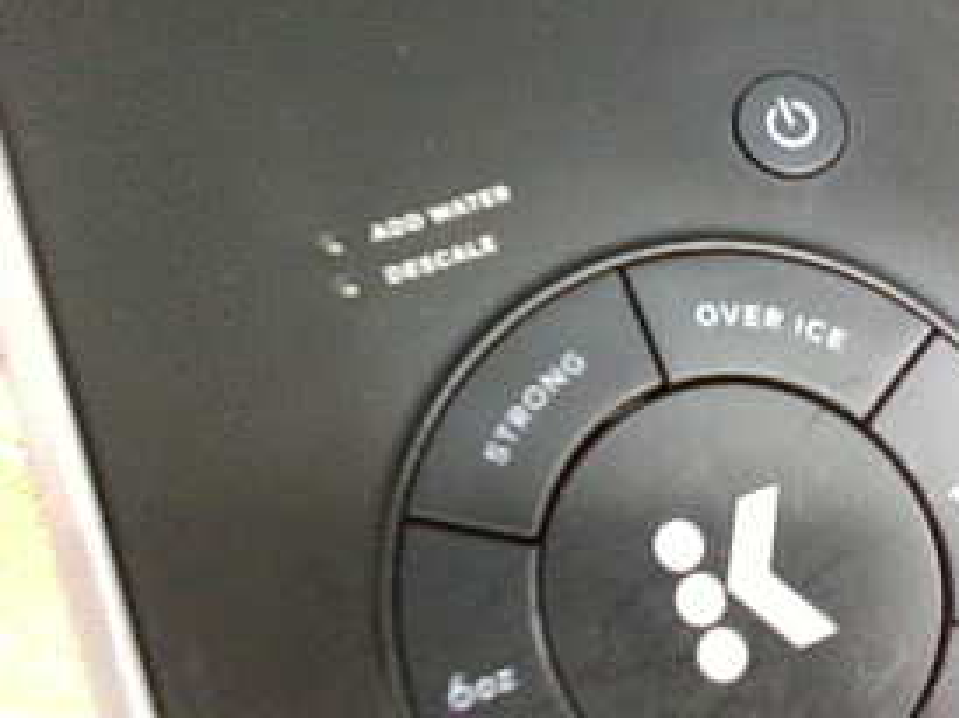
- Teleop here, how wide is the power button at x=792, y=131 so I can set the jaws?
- Approx. 1.2 centimeters
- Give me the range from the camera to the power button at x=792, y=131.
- Approx. 11.5 centimeters
